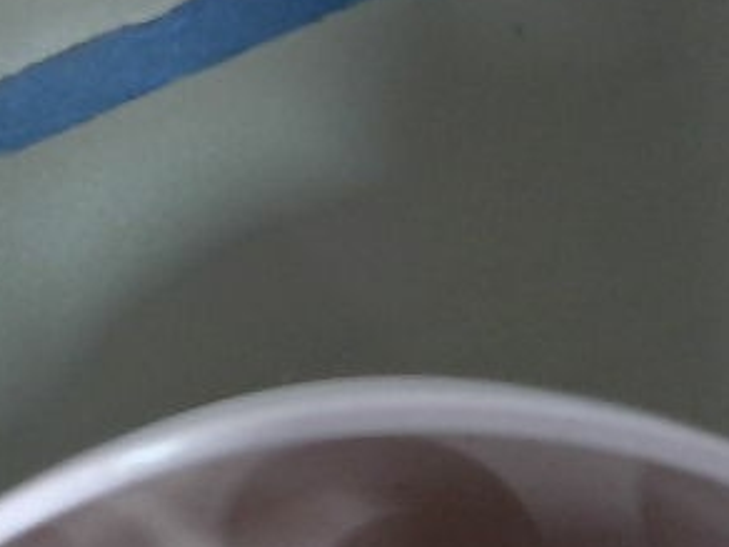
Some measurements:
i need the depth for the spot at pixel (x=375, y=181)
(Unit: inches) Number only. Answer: 6.4
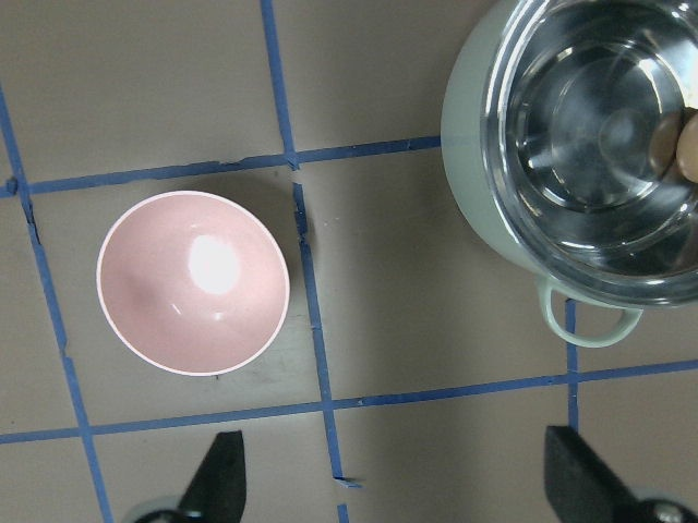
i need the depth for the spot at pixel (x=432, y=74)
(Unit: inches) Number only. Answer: 16.9
